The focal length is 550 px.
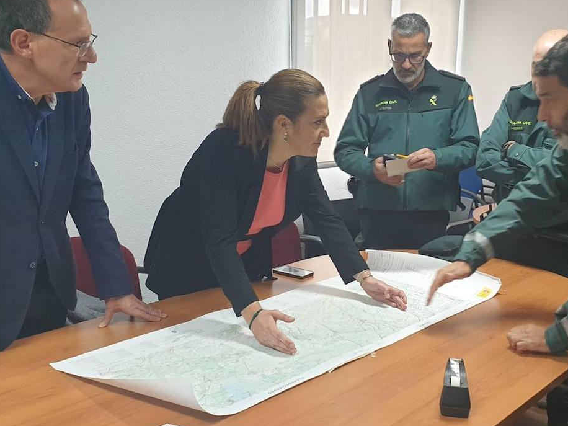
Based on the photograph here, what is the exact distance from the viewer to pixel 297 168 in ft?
6.03

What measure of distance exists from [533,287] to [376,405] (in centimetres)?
99

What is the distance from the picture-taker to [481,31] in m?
5.15

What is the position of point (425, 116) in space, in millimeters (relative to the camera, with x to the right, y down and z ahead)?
(667, -454, 2579)

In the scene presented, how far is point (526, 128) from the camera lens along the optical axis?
251cm

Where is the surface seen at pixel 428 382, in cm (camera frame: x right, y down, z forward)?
(33, 39, 124)

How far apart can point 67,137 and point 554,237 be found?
190cm

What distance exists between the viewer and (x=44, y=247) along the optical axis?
1478 millimetres

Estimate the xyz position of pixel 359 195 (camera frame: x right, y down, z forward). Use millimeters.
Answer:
(371, -88, 2670)

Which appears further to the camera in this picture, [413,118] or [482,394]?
[413,118]

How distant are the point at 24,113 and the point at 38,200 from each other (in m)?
0.22

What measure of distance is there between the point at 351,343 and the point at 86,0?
2.18m

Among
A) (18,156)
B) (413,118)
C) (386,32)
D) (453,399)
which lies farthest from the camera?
(386,32)

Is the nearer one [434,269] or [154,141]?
[434,269]

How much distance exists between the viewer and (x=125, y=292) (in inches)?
63.5

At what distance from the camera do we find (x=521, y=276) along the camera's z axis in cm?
199

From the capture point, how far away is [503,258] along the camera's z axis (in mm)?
2253

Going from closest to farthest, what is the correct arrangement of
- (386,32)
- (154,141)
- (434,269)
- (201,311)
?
(201,311) → (434,269) → (154,141) → (386,32)

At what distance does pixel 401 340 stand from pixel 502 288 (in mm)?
586

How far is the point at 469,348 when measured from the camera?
142cm

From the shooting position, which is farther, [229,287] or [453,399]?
[229,287]

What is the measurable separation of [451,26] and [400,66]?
9.80ft

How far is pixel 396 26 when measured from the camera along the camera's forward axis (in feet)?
8.24
